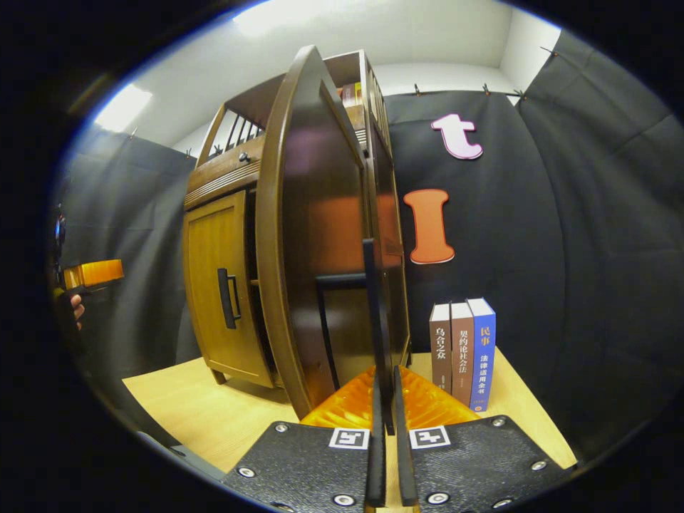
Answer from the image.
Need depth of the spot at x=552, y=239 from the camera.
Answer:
21.9 in from the camera.
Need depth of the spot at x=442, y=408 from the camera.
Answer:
2.9 in from the camera.
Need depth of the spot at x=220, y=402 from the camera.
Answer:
11.9 in from the camera.
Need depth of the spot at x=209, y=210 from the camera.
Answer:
14.6 in from the camera.
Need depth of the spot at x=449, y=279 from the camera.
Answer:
23.1 in from the camera.
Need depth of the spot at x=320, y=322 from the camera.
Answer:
5.3 in from the camera.
